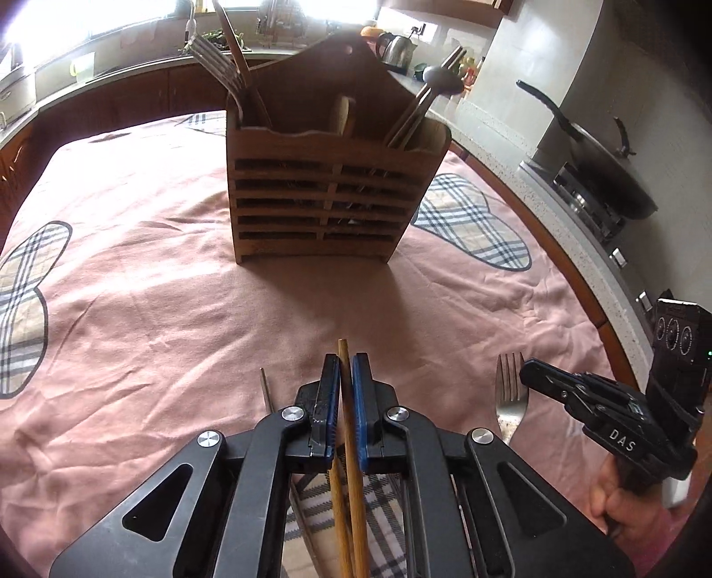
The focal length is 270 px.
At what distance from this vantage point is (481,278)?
0.914 feet

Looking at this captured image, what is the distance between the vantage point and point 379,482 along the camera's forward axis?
14.2 centimetres

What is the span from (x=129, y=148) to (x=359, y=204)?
38.9cm

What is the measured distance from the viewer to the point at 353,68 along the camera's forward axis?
15.5 cm

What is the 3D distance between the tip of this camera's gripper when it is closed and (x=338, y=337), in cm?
6.7

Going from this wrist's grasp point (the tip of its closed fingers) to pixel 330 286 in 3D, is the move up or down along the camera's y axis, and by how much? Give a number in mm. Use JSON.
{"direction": "up", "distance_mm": 39}

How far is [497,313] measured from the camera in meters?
0.251

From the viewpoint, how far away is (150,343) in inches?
6.12

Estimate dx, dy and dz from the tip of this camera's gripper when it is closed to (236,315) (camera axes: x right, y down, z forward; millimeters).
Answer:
(-76, -18, 58)

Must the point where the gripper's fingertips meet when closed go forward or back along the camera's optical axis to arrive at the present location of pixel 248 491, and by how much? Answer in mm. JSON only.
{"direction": "back", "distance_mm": 81}

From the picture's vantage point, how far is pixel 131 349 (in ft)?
0.484

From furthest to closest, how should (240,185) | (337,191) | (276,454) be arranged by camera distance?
1. (337,191)
2. (240,185)
3. (276,454)

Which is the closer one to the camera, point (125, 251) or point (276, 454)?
point (276, 454)

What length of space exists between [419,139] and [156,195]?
26.9 cm

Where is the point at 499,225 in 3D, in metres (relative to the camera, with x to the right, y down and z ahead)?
(0.234, -0.100, 0.354)

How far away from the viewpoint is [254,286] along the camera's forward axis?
206 mm

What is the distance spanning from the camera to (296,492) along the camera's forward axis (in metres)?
0.129

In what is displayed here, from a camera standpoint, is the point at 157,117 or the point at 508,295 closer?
the point at 508,295

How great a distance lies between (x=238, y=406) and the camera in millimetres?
151

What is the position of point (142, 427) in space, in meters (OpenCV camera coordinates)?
(-0.124, 0.084, 0.121)

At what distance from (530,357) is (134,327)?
1.129 ft

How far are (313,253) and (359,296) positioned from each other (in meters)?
0.053

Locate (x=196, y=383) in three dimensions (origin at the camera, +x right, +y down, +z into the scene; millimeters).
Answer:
(-93, 59, 150)

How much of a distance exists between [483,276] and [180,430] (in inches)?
12.44

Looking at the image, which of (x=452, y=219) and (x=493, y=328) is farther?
(x=452, y=219)

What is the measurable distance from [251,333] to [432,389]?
138mm

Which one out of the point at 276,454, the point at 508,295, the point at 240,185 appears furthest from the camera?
the point at 508,295
